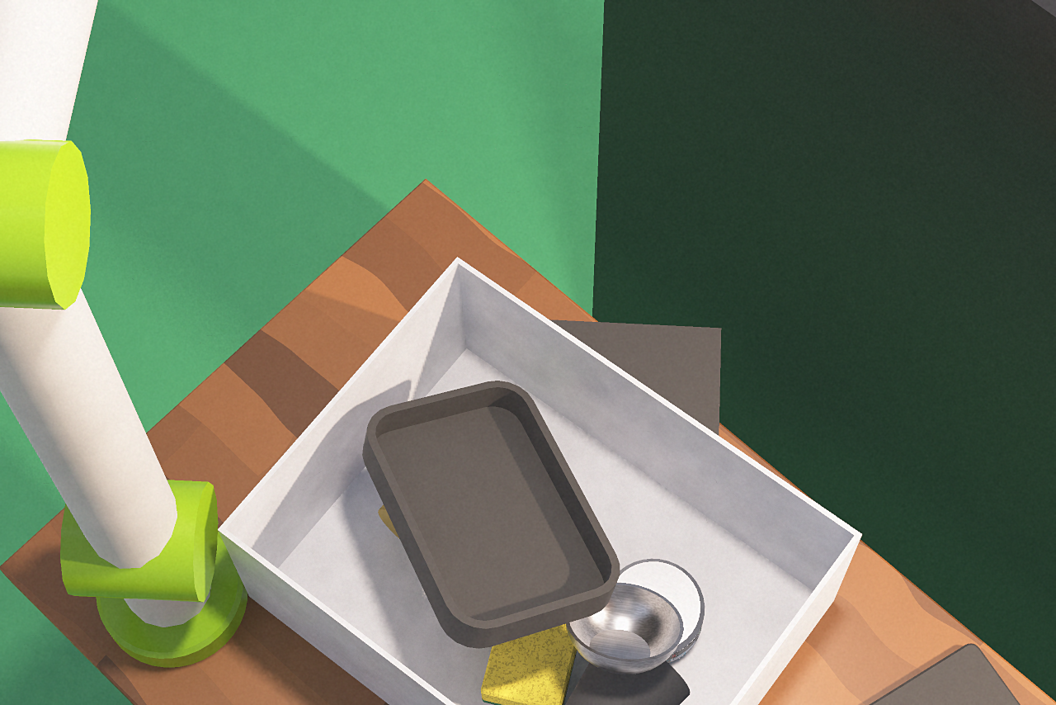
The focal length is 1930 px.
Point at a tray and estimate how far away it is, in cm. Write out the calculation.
Location: (489, 513)
Opposite edges: (405, 550), (571, 472)
Size in the image = √((571 - 405)² + (550 - 472)²) = 183 px
Physical size ≈ 15.3 cm
Distance = focal length · physical size / size in the image = 1930 · 15.3 / 183 = 161.4 cm
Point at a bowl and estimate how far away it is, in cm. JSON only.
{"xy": [629, 631], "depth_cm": 155.4}
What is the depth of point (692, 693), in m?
1.616
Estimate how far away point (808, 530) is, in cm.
155.0
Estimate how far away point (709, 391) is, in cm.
173.4
